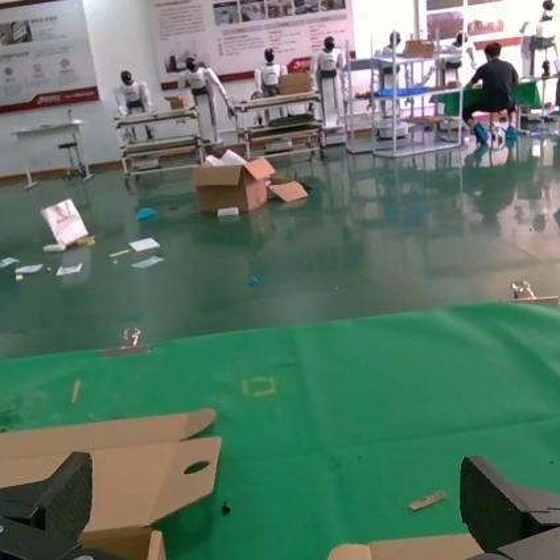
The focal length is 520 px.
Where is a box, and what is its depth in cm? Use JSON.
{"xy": [223, 186], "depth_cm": 428.0}
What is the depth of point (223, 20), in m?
6.266
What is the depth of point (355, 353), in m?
0.672
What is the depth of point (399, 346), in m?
0.673
